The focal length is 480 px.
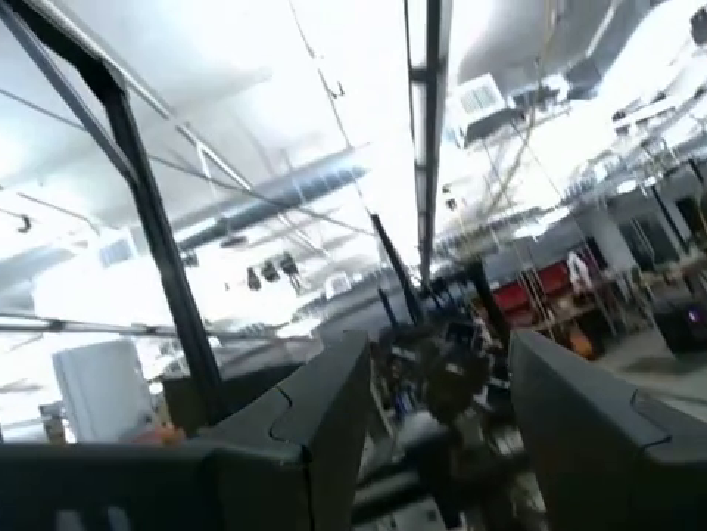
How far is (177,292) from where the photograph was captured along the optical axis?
0.82 meters

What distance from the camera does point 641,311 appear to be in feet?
16.22

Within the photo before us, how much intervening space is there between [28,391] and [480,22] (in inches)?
194.03

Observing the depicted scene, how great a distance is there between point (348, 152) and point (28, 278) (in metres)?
2.71

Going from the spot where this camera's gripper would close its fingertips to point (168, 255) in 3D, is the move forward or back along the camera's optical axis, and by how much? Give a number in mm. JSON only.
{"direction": "forward", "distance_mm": 732}

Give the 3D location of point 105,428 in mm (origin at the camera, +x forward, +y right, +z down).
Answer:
(3572, -1784, 1177)

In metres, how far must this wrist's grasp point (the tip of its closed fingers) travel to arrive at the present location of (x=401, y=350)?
0.56

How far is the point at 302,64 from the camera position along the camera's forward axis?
283.6cm

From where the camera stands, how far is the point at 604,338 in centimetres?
501.9

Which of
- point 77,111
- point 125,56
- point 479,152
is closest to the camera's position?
point 77,111

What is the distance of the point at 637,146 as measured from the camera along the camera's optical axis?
5066 mm

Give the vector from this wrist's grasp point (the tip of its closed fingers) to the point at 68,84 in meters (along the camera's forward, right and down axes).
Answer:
(0.686, -0.471, -0.306)

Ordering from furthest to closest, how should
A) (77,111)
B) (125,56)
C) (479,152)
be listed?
(479,152)
(125,56)
(77,111)

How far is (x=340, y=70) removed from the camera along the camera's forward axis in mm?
2987

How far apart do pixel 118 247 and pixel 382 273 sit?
254.3 cm

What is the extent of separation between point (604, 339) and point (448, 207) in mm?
2279

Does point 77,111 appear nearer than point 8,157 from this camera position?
Yes

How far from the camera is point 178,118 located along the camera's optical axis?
297.9cm

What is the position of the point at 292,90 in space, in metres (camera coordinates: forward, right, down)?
(3.056, -0.380, -1.105)

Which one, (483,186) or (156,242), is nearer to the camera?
(156,242)

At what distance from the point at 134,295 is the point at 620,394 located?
4733 millimetres

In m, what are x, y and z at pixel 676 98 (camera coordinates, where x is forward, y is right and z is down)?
(4.701, 3.414, -1.772)

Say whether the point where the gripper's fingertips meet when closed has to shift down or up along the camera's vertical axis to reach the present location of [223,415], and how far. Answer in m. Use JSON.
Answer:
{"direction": "down", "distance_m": 0.218}

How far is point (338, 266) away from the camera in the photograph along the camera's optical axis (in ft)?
17.18

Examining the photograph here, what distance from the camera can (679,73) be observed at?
4.41 meters

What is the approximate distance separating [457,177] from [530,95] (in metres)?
1.27

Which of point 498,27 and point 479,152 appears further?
point 479,152
